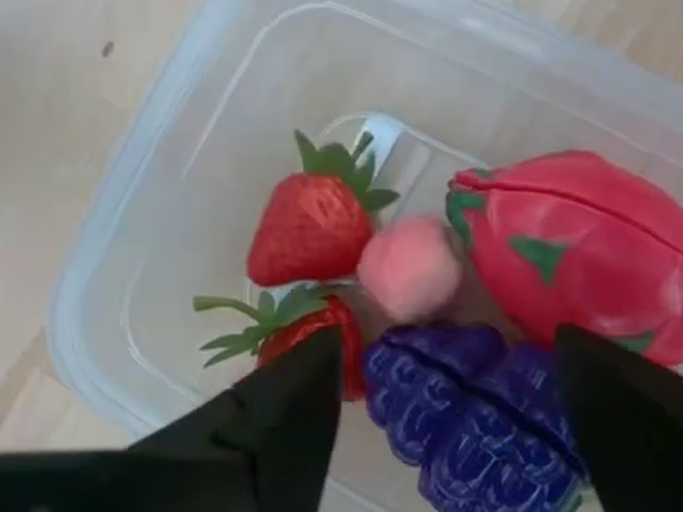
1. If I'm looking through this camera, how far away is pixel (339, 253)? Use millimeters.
140 mm
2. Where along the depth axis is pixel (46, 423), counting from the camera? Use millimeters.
185 mm
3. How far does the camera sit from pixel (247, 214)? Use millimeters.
172 mm
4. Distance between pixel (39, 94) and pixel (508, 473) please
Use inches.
7.7 in
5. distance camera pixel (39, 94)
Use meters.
0.193 m
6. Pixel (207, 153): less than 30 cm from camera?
Yes
